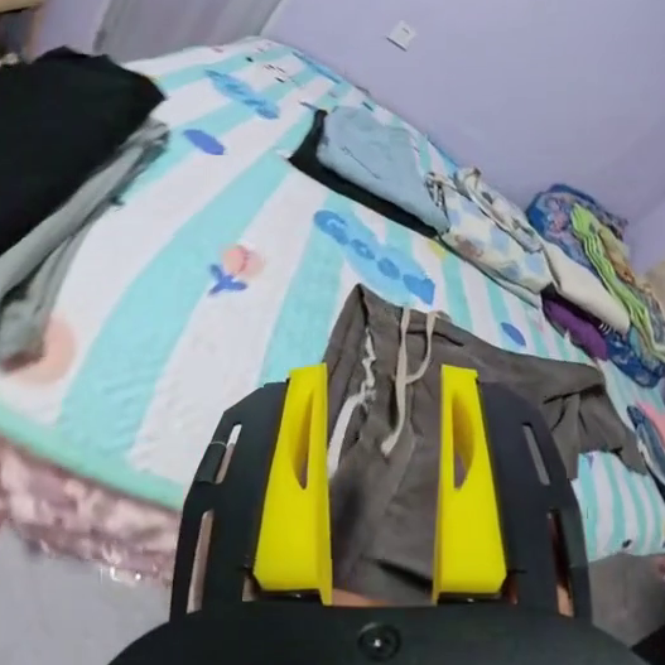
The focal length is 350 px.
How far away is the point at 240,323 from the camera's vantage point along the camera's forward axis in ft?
1.347

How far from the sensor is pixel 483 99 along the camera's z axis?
62.30 inches

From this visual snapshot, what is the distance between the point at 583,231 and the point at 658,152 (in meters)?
0.927

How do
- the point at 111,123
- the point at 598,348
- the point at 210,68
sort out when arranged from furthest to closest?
the point at 598,348, the point at 210,68, the point at 111,123

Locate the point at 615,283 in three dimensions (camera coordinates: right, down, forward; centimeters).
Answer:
(129.4, -26.2, 129.6)

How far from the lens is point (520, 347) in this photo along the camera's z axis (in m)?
0.830

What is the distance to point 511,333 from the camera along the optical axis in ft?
2.773

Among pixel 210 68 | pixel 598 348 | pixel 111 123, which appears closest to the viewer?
pixel 111 123

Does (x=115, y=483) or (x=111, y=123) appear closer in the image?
(x=115, y=483)

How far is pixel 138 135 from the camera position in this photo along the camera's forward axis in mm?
424

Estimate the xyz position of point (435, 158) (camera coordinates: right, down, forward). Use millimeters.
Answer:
(467, -842, 1538)

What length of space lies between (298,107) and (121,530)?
1159 millimetres

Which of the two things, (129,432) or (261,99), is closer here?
(129,432)

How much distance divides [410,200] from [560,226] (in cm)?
134.6

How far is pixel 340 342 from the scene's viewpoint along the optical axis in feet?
1.565

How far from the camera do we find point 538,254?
1.023 meters

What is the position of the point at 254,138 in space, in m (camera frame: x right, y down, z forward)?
(-0.188, -0.440, 0.742)

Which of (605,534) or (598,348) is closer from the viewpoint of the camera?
(605,534)

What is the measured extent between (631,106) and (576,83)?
1.332 ft

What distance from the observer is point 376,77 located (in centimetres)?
160.6

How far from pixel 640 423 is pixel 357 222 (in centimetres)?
127.0

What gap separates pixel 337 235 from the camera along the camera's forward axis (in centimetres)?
67.5

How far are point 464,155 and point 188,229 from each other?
1885mm
